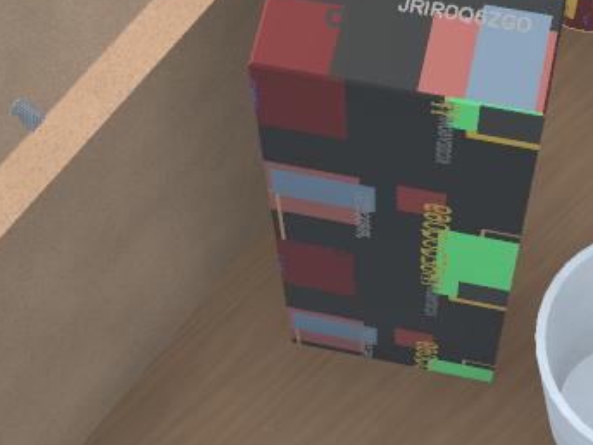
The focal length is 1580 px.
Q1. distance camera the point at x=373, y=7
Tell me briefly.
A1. About 39.4cm.

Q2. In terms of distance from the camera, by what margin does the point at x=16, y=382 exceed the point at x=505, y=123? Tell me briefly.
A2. 9.8cm more distance.

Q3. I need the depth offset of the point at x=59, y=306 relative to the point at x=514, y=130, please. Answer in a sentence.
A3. The point at x=59, y=306 sits 8.9cm further back.

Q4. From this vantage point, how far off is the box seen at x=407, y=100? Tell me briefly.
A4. Approximately 38.8cm.

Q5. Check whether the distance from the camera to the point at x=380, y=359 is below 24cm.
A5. no

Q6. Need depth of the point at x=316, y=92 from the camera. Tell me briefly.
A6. Roughly 39.5cm from the viewpoint.

